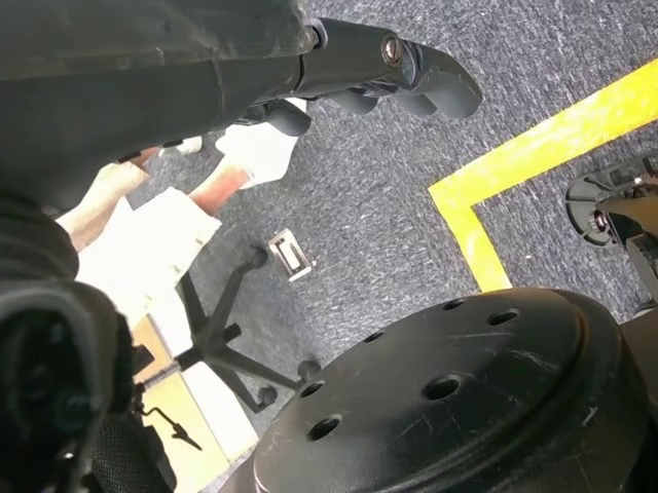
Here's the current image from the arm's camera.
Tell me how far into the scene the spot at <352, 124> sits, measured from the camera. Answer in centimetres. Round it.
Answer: approximately 59 cm
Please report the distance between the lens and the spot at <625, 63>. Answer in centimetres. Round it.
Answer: approximately 39 cm
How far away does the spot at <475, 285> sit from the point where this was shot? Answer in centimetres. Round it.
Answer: approximately 56 cm
